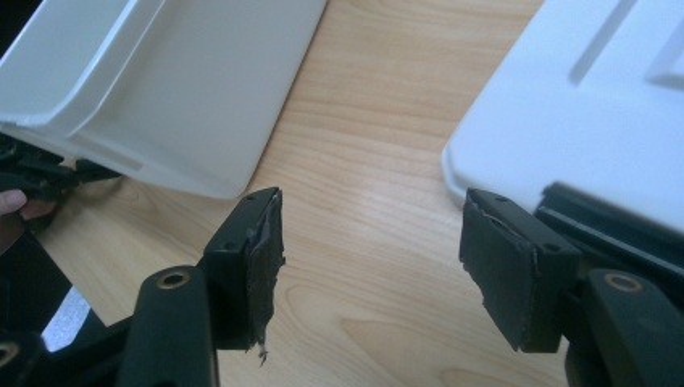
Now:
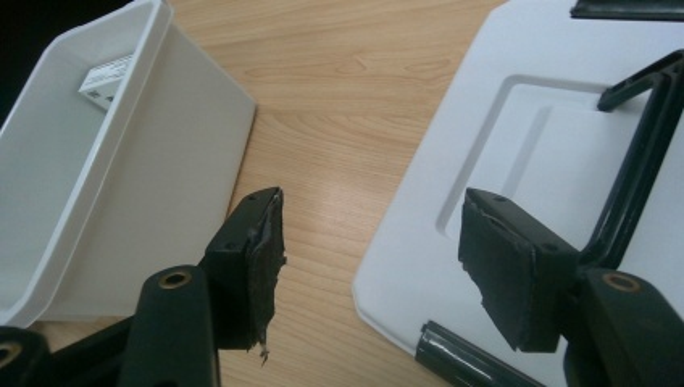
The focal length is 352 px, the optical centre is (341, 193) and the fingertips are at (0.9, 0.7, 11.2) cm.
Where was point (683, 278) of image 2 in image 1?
out of view
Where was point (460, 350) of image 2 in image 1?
[595, 212]
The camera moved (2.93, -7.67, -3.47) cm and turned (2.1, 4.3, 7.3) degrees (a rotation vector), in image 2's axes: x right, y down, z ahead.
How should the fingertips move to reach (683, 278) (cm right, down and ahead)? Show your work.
Match in image 1: out of view, so can't triangulate
Depth ≈ 16.2 cm
Right of the camera ≈ 15.9 cm
Down from the camera ≈ 4.0 cm
Offset = (right, down, depth) - fingertips = (15.9, 4.0, 16.2) - (0.9, 0.7, 11.2) = (15.0, 3.3, 5.0) cm
Is that point where the fingertips would close? no
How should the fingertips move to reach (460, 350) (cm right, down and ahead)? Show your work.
Match in image 1: (595, 212)
Lens distortion: small
Without the rotation = (595, 212) rotated by (-2.1, -4.3, -7.3) degrees = (558, 194)
Shift in y = 194 - 350 = -156 px
Pixels from centre = 194 - 193 = 1 px
Depth = (focal length × move down - pixels from centre × move ahead) / shift = (352 × (-7.67) - 1 × (-3.47)) / (-156) = (-2699.84 - (-3.47)) / (-156) = -2696.37 / (-156) = 17.3 cm
Right of the camera = (x - centre x) × depth / focal length = (460 - 341) × 17.3 / 352 = 5.8 cm
Down from the camera = (y - centre y) × depth / focal length = (350 - 193) × 17.3 / 352 = 7.7 cm
Offset = (right, down, depth) - fingertips = (5.8, 7.7, 17.3) - (0.9, 0.7, 11.2) = (4.9, 7.0, 6.1) cm
Is that point where the fingertips would close? no
